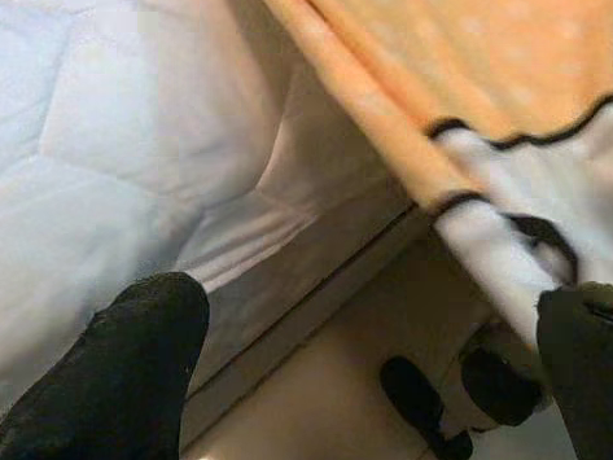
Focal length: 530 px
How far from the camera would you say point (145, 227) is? 27.3 centimeters
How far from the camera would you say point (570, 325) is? 8.5 centimeters
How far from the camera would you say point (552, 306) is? 9.2 centimeters
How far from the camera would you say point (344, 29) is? 19.8 centimeters
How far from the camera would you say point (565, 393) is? 8.6 centimeters
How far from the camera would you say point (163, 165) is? 27.7 centimeters
